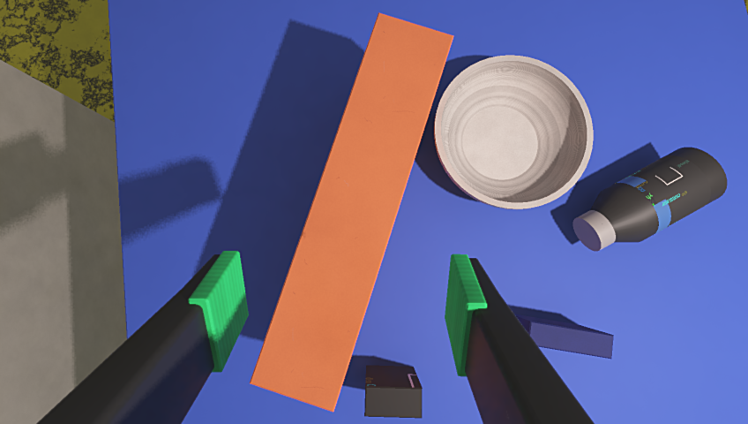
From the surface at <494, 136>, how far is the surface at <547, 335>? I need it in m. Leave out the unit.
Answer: 0.17
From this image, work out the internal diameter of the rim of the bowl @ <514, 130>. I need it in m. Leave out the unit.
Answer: 0.12
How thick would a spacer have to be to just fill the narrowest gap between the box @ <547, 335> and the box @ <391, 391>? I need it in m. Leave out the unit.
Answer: 0.08
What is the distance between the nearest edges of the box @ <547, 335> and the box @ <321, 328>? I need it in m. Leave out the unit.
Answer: 0.12
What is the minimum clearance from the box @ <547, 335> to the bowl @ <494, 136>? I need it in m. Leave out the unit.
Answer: 0.08
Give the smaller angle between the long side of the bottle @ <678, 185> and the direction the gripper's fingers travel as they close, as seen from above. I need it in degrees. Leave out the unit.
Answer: 29
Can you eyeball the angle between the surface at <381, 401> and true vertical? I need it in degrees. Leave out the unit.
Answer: 90
